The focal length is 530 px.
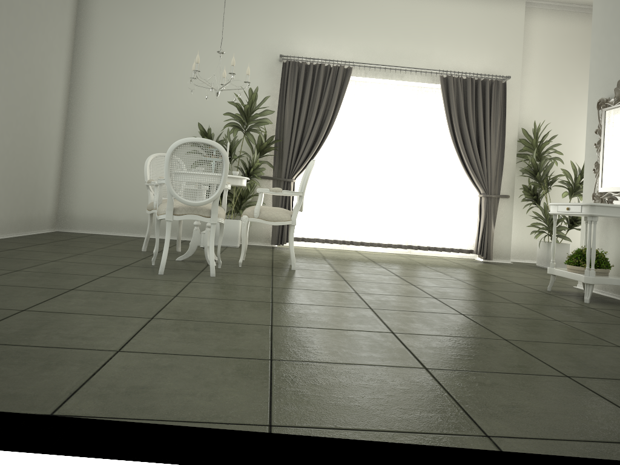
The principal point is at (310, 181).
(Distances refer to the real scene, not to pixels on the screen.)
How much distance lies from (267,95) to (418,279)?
372 centimetres

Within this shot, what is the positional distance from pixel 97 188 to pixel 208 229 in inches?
123

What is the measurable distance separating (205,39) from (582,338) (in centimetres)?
620

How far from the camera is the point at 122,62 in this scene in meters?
7.46

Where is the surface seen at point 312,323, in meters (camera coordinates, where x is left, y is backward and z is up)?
(-0.01, -2.79, -0.74)

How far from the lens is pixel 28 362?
6.01 ft

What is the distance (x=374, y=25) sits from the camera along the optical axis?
25.3 ft

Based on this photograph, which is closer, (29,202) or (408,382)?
(408,382)

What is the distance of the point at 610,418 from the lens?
172 cm

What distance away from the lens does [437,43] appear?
7.77 meters

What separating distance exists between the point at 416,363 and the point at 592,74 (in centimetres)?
435

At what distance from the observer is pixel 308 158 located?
7263mm

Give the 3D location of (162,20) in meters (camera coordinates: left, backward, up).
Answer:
(2.07, -7.52, 2.27)

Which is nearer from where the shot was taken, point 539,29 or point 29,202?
point 29,202

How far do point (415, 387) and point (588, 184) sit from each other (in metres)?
4.17

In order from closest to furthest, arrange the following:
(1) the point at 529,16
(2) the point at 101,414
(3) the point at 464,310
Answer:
(2) the point at 101,414 → (3) the point at 464,310 → (1) the point at 529,16

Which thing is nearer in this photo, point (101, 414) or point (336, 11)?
point (101, 414)

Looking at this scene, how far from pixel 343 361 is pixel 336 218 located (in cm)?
544

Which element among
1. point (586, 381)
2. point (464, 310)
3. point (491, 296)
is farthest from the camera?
point (491, 296)

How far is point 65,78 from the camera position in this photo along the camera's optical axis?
7236 mm

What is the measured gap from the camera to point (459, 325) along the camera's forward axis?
302 centimetres

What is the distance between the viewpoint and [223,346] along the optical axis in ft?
7.30

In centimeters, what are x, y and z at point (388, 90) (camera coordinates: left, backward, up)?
(-112, -764, 131)
